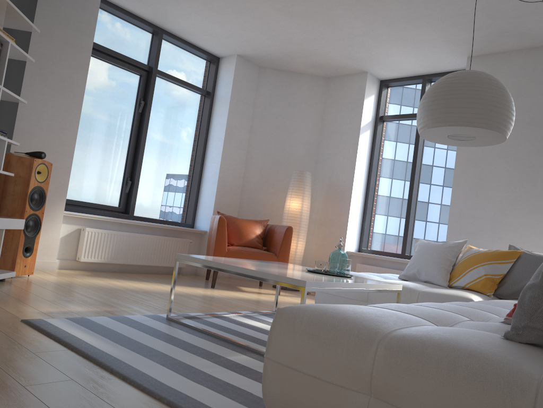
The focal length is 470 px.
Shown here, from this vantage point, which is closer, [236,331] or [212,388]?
[212,388]

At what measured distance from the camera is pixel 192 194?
6.43 meters

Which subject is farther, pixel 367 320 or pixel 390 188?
pixel 390 188

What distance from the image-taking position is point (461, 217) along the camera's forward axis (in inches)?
205

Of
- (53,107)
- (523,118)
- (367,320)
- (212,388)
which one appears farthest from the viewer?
(523,118)

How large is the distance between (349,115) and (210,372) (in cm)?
490

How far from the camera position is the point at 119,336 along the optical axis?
2.48m

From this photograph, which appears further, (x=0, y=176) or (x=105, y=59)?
(x=105, y=59)

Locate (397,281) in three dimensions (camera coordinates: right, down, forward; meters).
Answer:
(1.01, 0.62, 3.76)

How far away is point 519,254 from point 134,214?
4.25 meters

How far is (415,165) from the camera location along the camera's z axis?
19.7 feet

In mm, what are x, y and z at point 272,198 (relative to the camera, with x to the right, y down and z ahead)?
(18, -70, 6562)

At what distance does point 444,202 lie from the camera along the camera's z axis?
5.82 metres

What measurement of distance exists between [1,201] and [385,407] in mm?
3697

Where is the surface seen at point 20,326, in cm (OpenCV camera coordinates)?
(-130, 63, 244)

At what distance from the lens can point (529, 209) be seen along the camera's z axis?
15.6 ft

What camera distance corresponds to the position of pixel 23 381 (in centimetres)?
170

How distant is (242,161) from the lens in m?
6.52

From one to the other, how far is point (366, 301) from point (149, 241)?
2835 mm

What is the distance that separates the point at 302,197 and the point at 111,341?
399cm

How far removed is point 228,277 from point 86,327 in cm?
393

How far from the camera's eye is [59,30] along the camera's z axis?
4.58 m

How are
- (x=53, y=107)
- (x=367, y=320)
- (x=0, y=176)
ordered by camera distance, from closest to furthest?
(x=367, y=320) → (x=0, y=176) → (x=53, y=107)
